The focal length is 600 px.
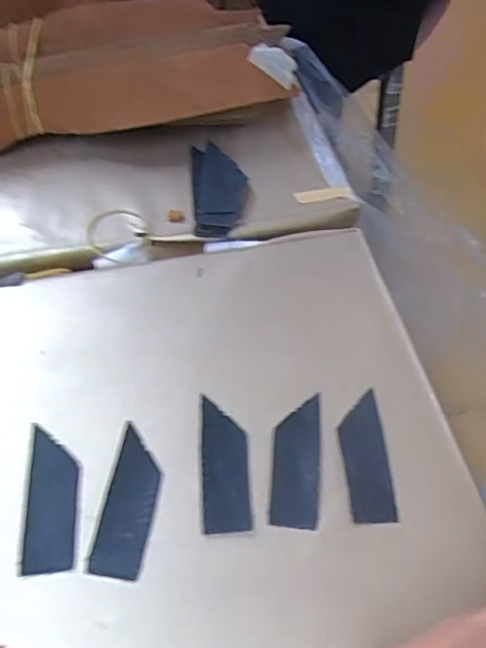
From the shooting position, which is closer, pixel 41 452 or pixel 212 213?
pixel 41 452

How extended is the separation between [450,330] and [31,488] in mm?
319

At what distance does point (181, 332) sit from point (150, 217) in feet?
0.281

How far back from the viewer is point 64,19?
1.243 ft

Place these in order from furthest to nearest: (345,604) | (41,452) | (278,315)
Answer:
1. (278,315)
2. (41,452)
3. (345,604)

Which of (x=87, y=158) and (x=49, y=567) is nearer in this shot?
(x=49, y=567)

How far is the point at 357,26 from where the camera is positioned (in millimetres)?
800

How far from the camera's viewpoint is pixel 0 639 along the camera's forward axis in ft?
0.811

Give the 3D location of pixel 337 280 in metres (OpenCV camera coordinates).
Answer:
(0.056, -0.026, 0.354)

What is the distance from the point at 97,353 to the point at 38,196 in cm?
12.1

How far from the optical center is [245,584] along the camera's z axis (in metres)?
0.263

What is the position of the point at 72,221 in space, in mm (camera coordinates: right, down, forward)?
(-104, -63, 367)

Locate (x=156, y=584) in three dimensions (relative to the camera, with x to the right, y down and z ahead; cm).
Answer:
(-3.6, 10.7, 26.0)

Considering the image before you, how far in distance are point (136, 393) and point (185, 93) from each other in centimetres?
19.9

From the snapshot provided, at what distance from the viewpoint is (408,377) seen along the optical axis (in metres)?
0.319

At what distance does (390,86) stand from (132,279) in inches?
28.94

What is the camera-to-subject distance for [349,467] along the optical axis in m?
0.291

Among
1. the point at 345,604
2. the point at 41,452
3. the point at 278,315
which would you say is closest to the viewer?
the point at 345,604

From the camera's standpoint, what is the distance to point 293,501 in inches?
11.05

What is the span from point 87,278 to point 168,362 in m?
0.075

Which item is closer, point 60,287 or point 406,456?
point 406,456

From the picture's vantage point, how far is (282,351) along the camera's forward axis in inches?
12.85

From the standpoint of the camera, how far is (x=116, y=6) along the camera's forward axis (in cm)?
38.2
